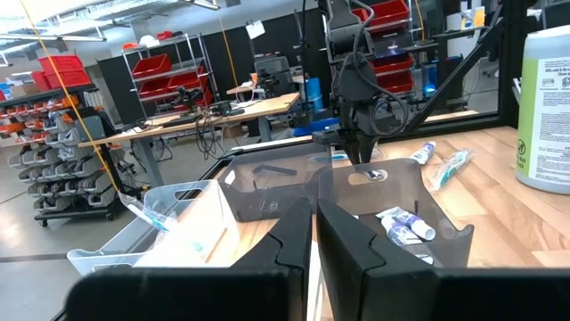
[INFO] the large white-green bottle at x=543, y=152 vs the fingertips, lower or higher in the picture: higher
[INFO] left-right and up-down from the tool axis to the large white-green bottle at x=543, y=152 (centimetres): right by 34, down by 6
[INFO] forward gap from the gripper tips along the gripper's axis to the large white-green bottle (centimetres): 28
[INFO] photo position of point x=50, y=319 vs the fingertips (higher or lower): lower
